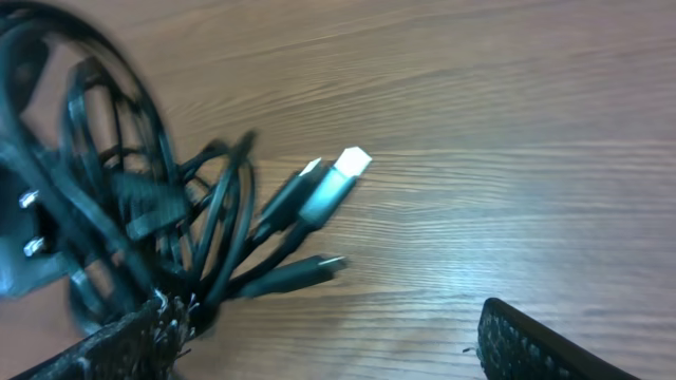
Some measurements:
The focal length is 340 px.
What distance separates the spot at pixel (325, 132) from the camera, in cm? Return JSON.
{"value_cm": 47.9}

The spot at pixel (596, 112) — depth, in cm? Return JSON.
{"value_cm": 36.1}

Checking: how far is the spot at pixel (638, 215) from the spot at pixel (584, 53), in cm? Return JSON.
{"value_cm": 19.7}

